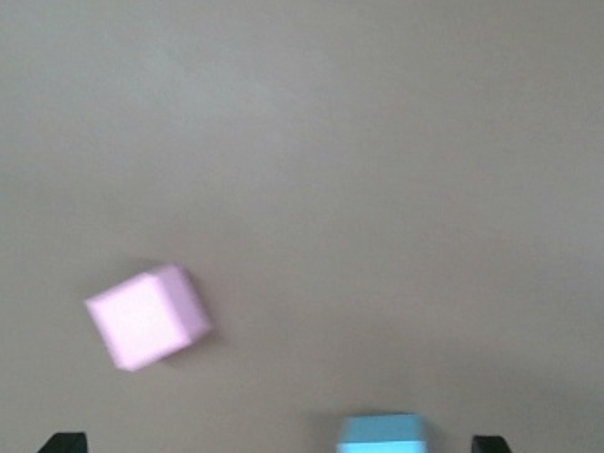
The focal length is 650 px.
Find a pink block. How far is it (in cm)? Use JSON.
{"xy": [149, 316], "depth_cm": 51.7}
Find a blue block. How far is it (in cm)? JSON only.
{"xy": [383, 447], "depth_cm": 50.0}
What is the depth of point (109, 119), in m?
0.570
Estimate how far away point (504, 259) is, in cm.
53.7
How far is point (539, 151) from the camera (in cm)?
52.7
